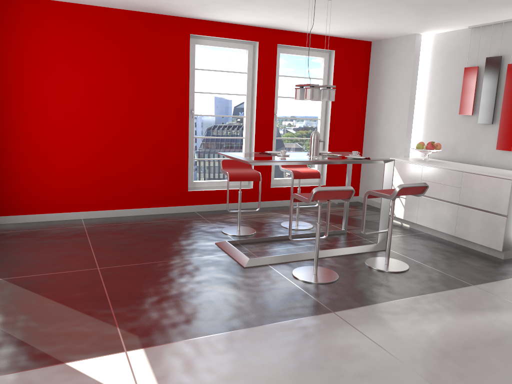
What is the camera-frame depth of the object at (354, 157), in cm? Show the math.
Opposite edges: (344, 156), (365, 157)
Actual span across the line of sight ≈ 22.1 cm
Apparent span = √((365 − 344)² + (157 − 156)²) = 21 px
Focal length ≈ 440 px
Depth = focal length × actual span ÷ apparent span = 440 × 22.1 ÷ 21 = 463.0 cm
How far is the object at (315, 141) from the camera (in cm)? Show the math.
Opposite edges: (316, 129), (314, 157)
Actual span across the line of sight ≈ 30.3 cm
Apparent span = √((316 − 314)² + (157 − 129)²) = 28 px
Depth = focal length × actual span ÷ apparent span = 440 × 30.3 ÷ 28 = 476.1 cm
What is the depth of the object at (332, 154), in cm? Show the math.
Opposite edges: (320, 153), (341, 155)
Actual span across the line of sight ≈ 23.6 cm
Apparent span = √((341 − 320)² + (155 − 153)²) = 21 px
Depth = focal length × actual span ÷ apparent span = 440 × 23.6 ÷ 21 = 494.5 cm
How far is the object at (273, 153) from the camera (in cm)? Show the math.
Opposite edges: (263, 152), (280, 153)
Actual span across the line of sight ≈ 18.6 cm
Apparent span = √((280 − 263)² + (153 − 152)²) = 17 px
Depth = focal length × actual span ÷ apparent span = 440 × 18.6 ÷ 17 = 481.4 cm
